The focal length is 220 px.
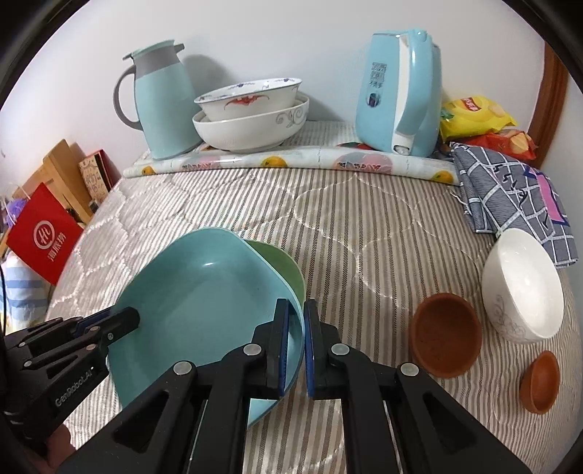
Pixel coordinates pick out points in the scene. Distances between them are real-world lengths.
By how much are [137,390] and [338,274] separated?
0.651 feet

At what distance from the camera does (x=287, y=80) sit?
328mm

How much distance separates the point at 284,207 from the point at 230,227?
0.07 meters

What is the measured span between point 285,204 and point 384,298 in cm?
15.6

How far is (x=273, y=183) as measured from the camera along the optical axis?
293 millimetres

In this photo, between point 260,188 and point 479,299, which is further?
point 260,188

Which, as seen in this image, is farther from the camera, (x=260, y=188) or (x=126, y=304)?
(x=260, y=188)

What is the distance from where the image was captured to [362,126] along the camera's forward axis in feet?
1.02

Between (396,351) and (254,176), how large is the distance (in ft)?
0.92

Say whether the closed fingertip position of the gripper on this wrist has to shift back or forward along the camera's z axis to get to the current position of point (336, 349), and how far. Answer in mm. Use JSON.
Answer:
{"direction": "back", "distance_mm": 53}

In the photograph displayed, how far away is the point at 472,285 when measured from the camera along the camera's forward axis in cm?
18.6

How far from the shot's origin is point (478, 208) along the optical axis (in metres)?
0.21

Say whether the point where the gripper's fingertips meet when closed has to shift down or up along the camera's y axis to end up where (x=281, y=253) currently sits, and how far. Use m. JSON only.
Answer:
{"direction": "up", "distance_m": 0.033}

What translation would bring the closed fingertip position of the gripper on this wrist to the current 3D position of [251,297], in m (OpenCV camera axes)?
(-0.032, -0.003, 0.019)

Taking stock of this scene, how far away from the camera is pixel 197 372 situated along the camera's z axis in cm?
6.4

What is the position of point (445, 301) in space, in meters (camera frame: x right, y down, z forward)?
(0.124, 0.044, 0.154)

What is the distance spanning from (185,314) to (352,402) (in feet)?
0.49

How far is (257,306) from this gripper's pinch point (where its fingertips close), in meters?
0.03

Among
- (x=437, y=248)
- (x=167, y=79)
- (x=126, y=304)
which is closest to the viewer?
(x=126, y=304)

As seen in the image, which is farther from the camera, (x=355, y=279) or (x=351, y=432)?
(x=355, y=279)

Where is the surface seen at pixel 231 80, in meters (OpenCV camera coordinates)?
(-0.135, -0.349, 0.352)

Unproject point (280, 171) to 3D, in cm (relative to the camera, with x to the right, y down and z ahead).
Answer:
(-2.3, -11.0, 30.4)

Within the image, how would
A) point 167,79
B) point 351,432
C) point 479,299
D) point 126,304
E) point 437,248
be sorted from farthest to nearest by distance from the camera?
point 167,79 → point 437,248 → point 479,299 → point 126,304 → point 351,432

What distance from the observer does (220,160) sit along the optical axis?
30.6cm

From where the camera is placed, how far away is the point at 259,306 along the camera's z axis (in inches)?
5.54

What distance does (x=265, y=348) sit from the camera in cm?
8.0

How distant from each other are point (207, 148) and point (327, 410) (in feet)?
1.44
